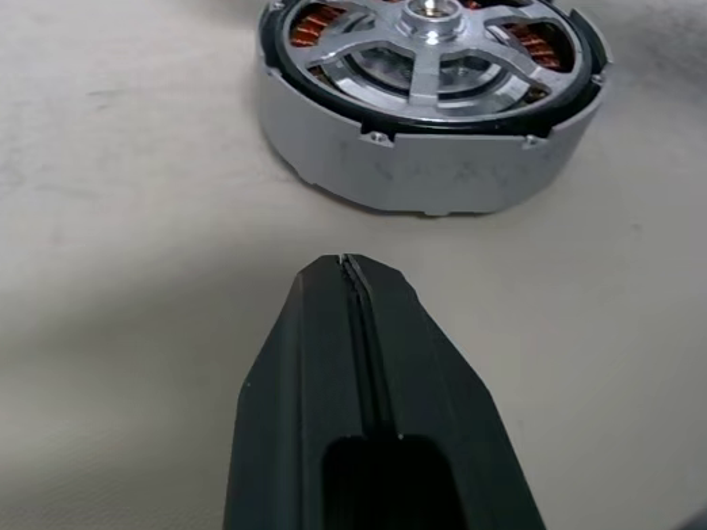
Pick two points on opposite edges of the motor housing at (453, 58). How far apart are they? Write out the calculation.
Physical size: about 9.1 cm
Edge pixels: (260, 58), (610, 58)
Apparent size = 610 - 260 = 350 px
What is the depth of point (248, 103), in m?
0.168
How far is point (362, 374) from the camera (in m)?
0.065
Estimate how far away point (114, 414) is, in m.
0.104
